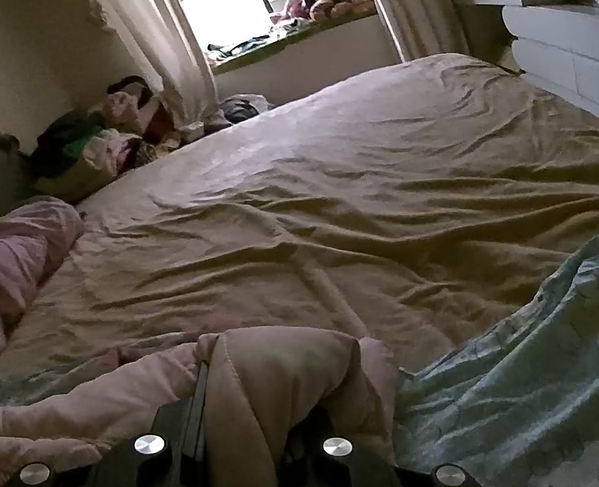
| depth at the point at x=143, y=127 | 6.4 feet |
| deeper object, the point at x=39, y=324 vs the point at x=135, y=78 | The point at x=135, y=78 |
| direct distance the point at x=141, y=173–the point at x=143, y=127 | 2.0 feet |
